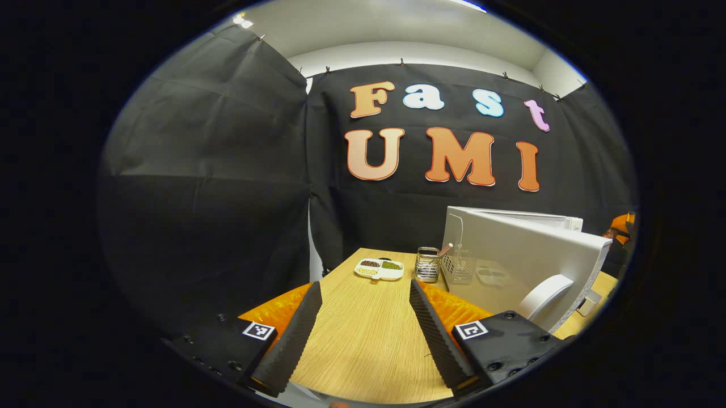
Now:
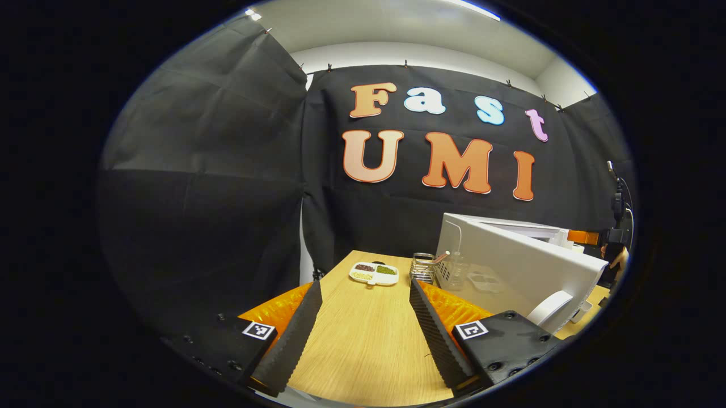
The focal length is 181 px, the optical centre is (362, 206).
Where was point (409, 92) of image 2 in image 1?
[407, 89]
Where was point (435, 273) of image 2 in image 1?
[440, 266]
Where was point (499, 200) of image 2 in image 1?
[504, 192]
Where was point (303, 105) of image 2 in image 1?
[304, 108]
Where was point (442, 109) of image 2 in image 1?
[441, 104]
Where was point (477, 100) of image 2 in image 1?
[475, 93]
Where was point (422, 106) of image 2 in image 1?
[421, 102]
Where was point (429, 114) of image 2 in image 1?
[428, 110]
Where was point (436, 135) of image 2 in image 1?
[437, 130]
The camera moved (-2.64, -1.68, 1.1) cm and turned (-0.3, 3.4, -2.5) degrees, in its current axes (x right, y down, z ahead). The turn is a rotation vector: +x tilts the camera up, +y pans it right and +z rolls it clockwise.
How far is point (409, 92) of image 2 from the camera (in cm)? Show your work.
Same point in image 1: (407, 89)
Lens distortion: too large to triangulate
Depth: about 85.8 cm
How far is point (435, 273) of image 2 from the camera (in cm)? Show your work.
Same point in image 1: (440, 266)
Lens distortion: too large to triangulate
Depth: about 51.5 cm
